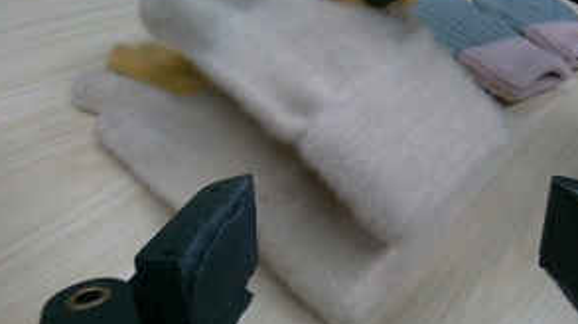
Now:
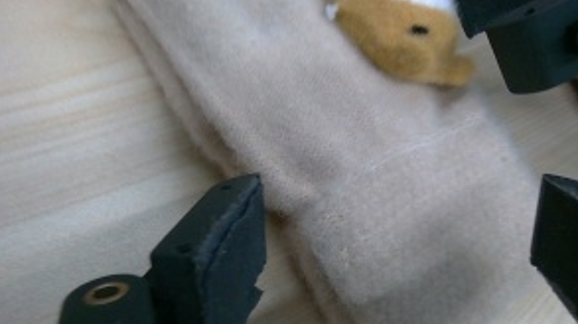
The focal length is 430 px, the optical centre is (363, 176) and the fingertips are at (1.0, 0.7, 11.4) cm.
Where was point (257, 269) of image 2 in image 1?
[248, 272]
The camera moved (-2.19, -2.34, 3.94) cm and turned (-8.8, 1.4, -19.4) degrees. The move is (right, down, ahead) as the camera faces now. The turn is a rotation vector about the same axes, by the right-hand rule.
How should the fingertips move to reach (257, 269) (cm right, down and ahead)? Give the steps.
Same point in image 1: (248, 272)
Lens distortion: small
Corrected for the turn = (248, 272) rotated by (8.8, -1.4, 19.4) degrees = (224, 161)
Parallax in y = 161 - 269 = -108 px
Pixels from centre = 161 - 176 = -15 px
Depth = (focal length * move down - pixels from centre * move ahead) / parallax = (430 * (-2.34) - (-15) * 3.94) / (-108) = (-1006.2 - (-59.1)) / (-108) = -947.1 / (-108) = 8.8 cm
Right of the camera = (x - centre x) * depth / focal length = (257 - 363) * 8.8 / 430 = -2.2 cm
Down from the camera = (y - centre y) * depth / focal length = (269 - 176) * 8.8 / 430 = 1.9 cm
From the fingertips = (right, down, depth) - fingertips = (-2.2, 1.9, 8.8) - (1.0, 0.7, 11.4) = (-3.2, 1.2, -2.6) cm
Between the fingers? maybe
